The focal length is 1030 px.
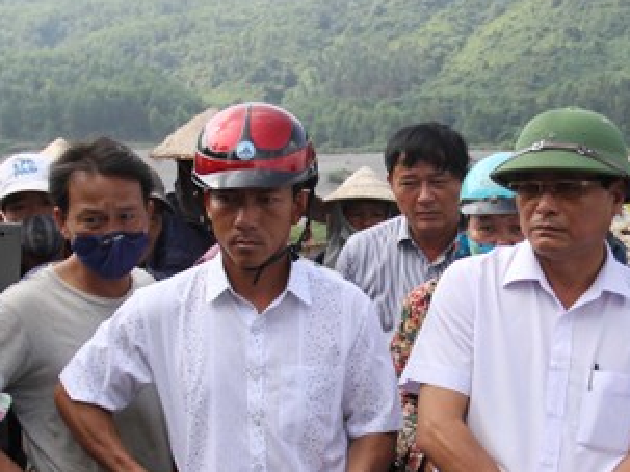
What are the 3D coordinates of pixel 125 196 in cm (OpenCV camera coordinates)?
(-64, -13, 357)

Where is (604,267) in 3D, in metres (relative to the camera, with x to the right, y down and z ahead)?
(0.90, 0.10, 3.16)

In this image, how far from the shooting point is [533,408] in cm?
302

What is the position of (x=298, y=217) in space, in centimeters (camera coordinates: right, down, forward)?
(-5, -6, 328)

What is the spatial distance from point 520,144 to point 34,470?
6.23 ft

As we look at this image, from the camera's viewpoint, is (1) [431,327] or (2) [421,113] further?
(2) [421,113]

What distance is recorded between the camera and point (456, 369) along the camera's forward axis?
3.12 metres

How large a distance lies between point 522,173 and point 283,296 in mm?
818

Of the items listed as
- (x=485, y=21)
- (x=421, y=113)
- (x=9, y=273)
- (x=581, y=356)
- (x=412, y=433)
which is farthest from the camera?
(x=485, y=21)

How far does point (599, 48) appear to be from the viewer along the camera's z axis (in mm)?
63380

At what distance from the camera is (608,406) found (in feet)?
9.69

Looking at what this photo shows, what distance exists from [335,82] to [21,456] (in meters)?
64.1

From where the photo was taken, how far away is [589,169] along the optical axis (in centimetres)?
303

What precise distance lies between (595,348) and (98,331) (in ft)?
5.00

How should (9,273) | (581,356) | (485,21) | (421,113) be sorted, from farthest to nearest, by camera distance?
(485,21), (421,113), (9,273), (581,356)

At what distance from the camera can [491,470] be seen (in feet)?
9.57

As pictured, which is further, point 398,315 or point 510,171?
point 398,315

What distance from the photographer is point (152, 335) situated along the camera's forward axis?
10.5ft

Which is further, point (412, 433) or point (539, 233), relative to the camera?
point (412, 433)

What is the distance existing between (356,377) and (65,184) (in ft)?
4.08

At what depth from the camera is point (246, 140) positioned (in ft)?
10.4

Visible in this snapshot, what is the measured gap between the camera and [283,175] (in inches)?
124

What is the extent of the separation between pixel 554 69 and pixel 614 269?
6025 centimetres
